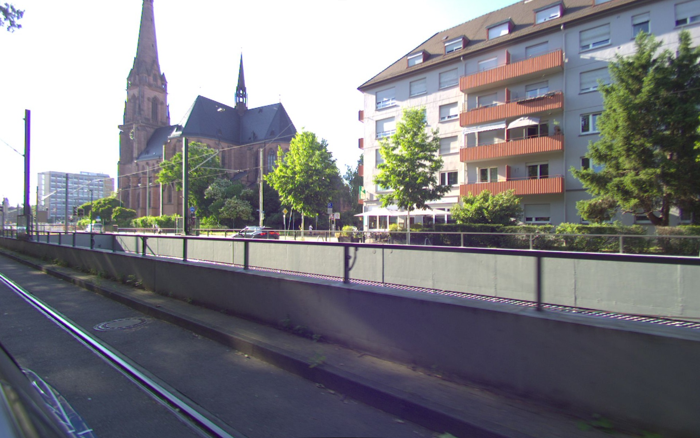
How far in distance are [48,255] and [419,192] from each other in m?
17.6

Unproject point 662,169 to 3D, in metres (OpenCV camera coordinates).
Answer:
(15.43, -2.29, 17.66)

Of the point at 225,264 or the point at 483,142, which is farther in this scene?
the point at 483,142

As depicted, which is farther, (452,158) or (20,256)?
(452,158)

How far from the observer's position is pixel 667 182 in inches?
697

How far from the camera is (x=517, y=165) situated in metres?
27.9

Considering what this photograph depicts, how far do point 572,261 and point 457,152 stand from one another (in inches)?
908

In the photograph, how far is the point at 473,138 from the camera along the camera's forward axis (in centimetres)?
3011

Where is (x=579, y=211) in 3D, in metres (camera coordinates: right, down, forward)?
(16.26, -0.43, 25.16)

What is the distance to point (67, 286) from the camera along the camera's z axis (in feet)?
29.8

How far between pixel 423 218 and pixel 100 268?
27429mm

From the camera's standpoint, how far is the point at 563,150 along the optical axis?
25.9 meters

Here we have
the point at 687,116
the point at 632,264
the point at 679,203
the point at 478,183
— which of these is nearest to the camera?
the point at 632,264

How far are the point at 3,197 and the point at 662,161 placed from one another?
4647 centimetres

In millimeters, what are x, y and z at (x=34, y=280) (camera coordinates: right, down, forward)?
(-8696, 1705, 10188)

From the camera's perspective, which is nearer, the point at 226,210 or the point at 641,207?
the point at 641,207

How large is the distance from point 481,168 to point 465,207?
6.32m

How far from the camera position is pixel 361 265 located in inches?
545

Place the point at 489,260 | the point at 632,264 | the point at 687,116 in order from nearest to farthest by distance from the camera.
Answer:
1. the point at 632,264
2. the point at 489,260
3. the point at 687,116

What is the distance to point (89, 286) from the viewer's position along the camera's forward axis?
27.3 ft

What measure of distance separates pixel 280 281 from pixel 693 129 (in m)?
21.1

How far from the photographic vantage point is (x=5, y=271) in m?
12.6

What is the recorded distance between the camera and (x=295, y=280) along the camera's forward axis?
1626 cm
